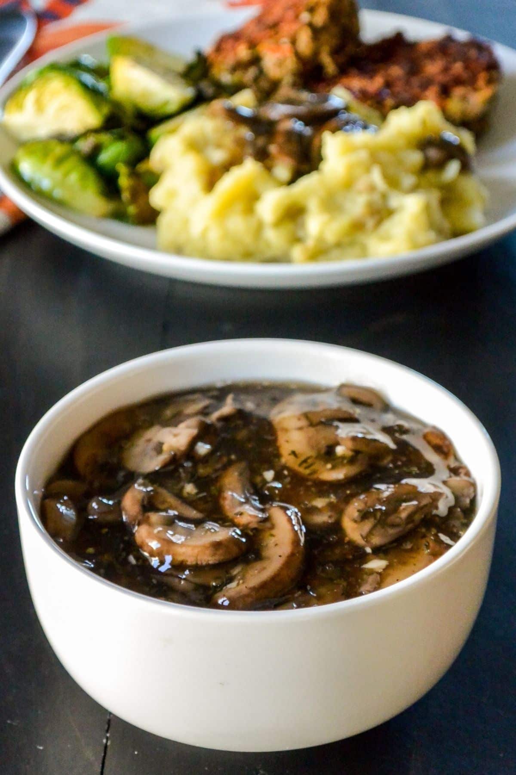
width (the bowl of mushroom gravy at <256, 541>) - 0.104 m
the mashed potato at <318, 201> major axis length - 0.123 m
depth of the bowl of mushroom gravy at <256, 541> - 0.290 m
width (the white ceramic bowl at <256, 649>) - 0.096 m
